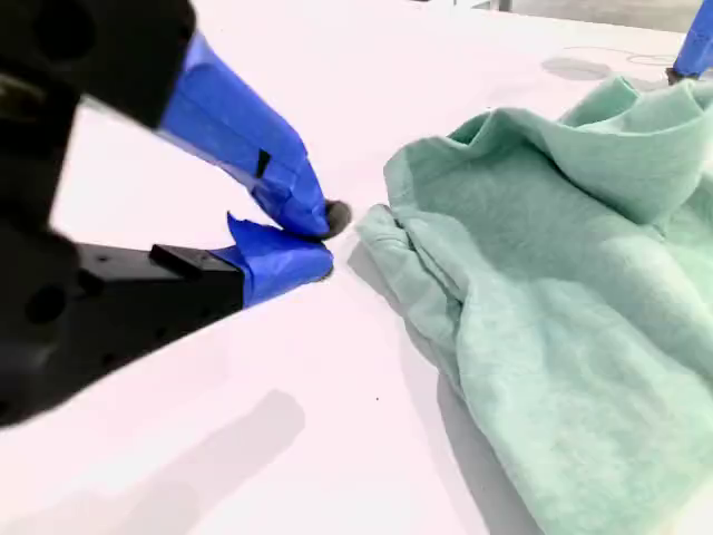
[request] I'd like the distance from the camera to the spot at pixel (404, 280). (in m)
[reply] That's 0.145 metres.
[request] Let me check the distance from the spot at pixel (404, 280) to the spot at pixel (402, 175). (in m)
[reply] That's roughly 0.041 metres.
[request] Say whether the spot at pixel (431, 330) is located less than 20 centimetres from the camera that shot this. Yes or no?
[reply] yes
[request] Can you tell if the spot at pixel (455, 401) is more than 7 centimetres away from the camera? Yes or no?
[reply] yes
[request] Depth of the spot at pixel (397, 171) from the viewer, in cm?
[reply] That's 15.9 centimetres.
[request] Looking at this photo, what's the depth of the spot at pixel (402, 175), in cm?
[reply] 16.0 centimetres from the camera.
